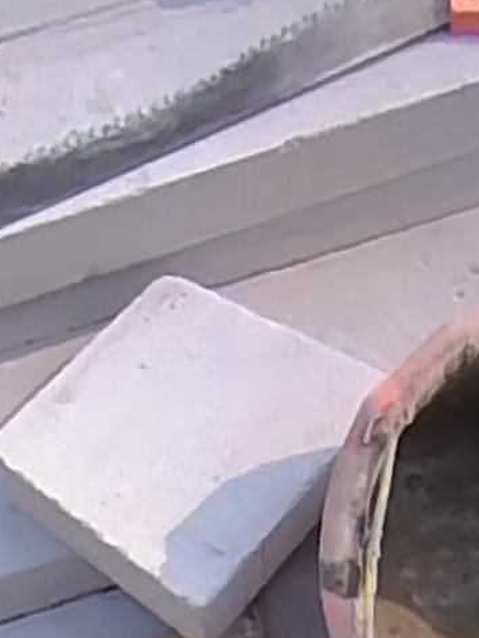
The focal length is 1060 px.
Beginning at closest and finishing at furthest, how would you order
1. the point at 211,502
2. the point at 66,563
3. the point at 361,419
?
the point at 361,419 < the point at 211,502 < the point at 66,563

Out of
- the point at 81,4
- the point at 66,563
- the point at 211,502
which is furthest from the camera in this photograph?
the point at 81,4

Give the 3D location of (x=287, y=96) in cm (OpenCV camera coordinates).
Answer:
(3.5, -16.5, 81.7)

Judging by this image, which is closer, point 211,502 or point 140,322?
point 211,502

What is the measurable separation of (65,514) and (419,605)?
10.41 inches

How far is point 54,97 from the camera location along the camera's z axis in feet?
2.71

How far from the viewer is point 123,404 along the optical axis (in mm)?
749

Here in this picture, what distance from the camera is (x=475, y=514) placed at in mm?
778

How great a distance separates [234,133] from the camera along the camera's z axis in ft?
2.59

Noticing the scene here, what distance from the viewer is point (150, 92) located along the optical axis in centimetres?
91.3

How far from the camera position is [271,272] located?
900mm

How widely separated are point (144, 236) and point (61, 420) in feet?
0.51

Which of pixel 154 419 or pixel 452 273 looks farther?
pixel 452 273

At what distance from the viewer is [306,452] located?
2.349 feet

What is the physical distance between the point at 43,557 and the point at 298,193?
341 mm

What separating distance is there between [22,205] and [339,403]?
264 millimetres

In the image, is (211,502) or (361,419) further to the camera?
(211,502)

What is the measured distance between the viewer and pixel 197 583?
0.66 meters

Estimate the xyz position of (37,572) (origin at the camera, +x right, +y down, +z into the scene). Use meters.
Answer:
(-0.151, 0.189, 0.768)

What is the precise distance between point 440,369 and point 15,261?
0.33 meters

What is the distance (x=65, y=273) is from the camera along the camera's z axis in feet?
2.63

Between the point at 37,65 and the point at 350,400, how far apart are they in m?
0.37

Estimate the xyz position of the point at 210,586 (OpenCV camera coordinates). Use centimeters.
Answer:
(-1.8, 17.1, 66.2)
